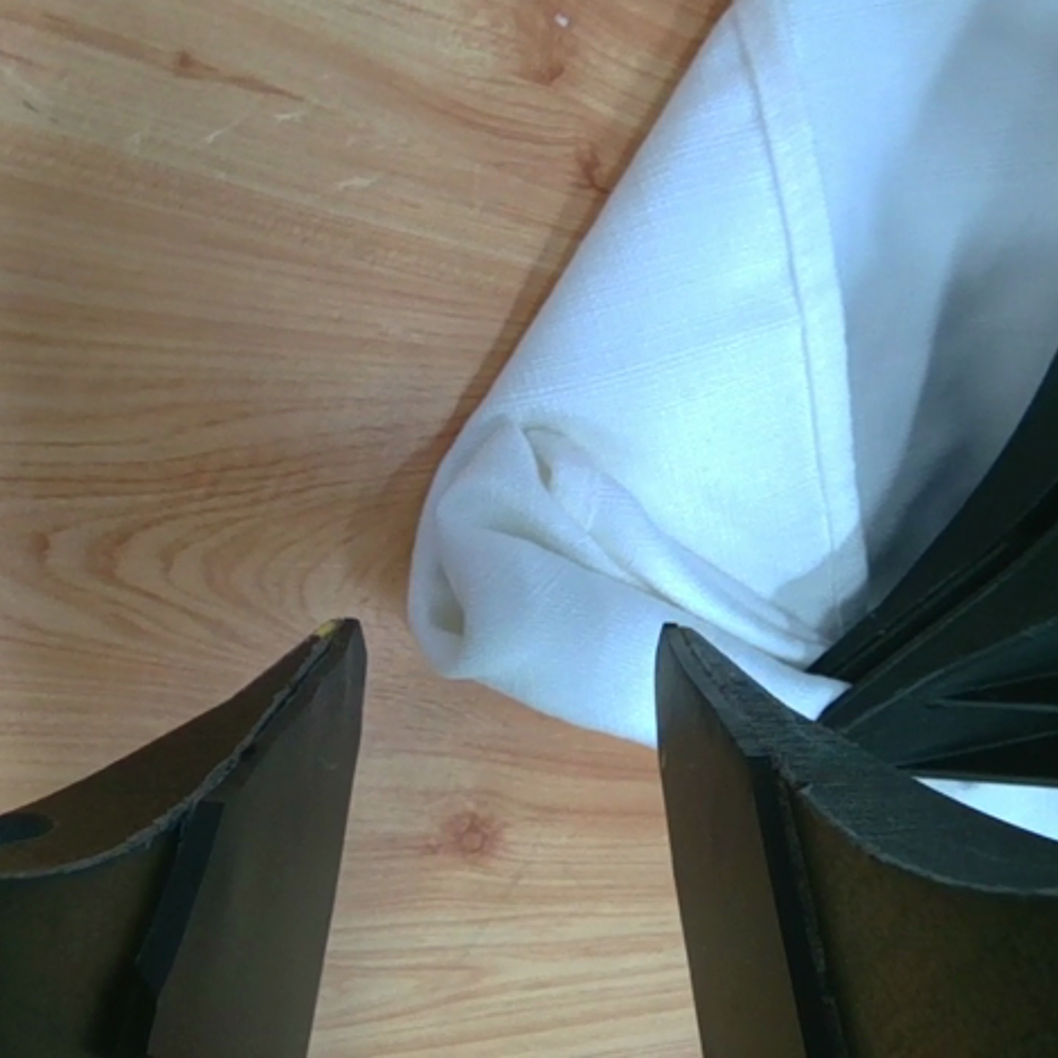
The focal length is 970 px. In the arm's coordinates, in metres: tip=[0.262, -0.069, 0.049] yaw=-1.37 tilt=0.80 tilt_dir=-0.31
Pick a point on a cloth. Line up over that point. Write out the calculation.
Cloth: at (901, 174)
Spot straight below the gripper: (409, 580)
Offset right in the picture ≈ 0.123 m
Offset up in the picture ≈ 0.084 m
Picture right, in the arm's axes = (cos(yaw), sin(yaw)) = (cos(-1.37), sin(-1.37)) = (0.199, -0.980)
Picture up, in the arm's axes = (-sin(yaw), cos(yaw)) = (0.980, 0.199)
Move = offset right × picture right + offset up × picture up = 0.123 × (0.199, -0.980) + 0.084 × (0.980, 0.199) = (0.107, -0.104) m
Goal = tip + move = (0.262, -0.069) + (0.107, -0.104) = (0.369, -0.173) m
Distance to move = √(0.107² + (-0.104)²) = 0.149 m
Lined up already (within 0.02 m)? 0.149 ≥ 0.02, so no
